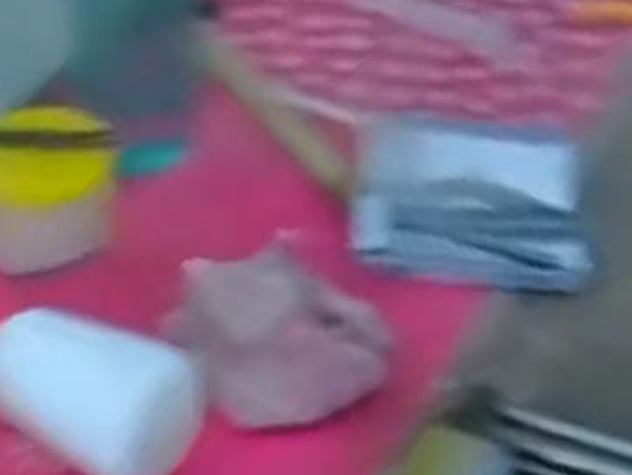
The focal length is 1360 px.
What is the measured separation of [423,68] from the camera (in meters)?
0.955

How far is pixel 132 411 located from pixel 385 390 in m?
0.134

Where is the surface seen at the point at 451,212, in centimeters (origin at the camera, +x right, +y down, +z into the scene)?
(7.7, -1.5, 79.2)

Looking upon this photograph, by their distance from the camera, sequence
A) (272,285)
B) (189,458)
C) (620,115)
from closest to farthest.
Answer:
(189,458)
(272,285)
(620,115)

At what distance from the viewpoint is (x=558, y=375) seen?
2.308 feet

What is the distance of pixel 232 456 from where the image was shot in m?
0.642

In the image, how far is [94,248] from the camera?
743 millimetres

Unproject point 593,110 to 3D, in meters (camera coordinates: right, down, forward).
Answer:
(0.183, -0.085, 0.913)

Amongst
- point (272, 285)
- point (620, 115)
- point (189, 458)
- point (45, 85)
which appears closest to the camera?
point (189, 458)

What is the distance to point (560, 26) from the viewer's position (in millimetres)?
1002

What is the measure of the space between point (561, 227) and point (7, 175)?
31.7 centimetres

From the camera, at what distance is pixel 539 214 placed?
2.642 feet

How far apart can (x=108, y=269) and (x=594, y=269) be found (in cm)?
27.0

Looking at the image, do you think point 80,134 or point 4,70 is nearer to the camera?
point 80,134

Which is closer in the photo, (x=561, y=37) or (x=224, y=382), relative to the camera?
(x=224, y=382)

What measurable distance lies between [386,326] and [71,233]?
0.581ft

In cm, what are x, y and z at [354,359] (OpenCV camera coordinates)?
(1.8, 5.9, 67.3)

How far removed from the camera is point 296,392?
0.659 meters

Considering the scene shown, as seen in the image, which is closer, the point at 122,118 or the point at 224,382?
the point at 224,382

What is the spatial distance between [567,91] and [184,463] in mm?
428

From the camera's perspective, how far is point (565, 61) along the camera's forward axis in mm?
959

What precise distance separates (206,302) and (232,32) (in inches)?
12.95

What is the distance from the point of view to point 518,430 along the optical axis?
640 millimetres
